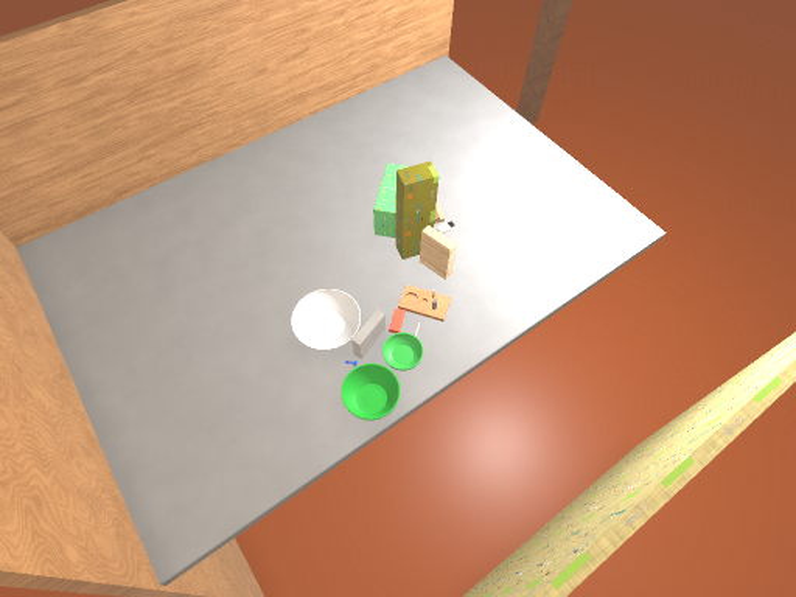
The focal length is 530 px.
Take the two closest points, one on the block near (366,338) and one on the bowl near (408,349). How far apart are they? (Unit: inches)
0.9 in
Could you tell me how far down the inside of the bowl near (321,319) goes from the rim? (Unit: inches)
1.4 in
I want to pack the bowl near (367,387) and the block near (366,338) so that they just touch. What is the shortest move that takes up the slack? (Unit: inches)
1.3 in
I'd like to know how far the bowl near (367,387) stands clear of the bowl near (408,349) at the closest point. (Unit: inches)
0.8 in
